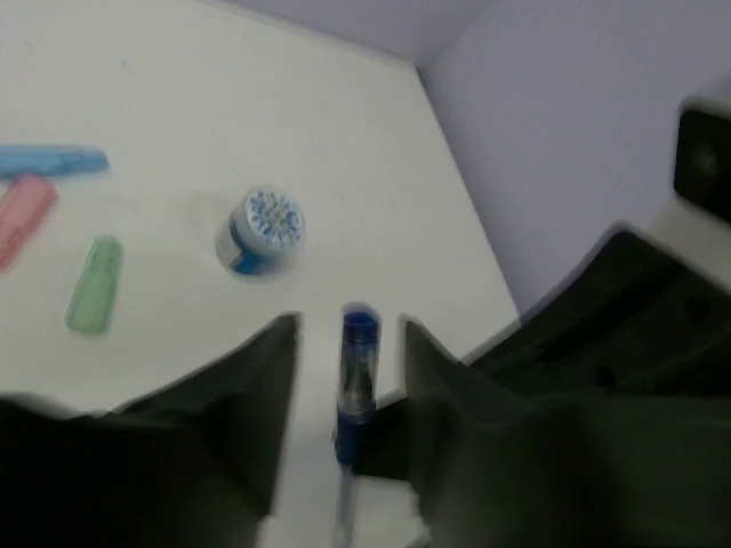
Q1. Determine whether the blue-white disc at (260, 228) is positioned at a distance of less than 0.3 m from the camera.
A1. nope

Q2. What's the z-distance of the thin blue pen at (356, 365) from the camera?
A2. 0.111 m

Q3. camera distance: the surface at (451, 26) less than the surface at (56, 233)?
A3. nope

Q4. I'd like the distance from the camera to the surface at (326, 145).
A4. 0.604 m

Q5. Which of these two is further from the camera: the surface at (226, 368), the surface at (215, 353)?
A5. the surface at (215, 353)

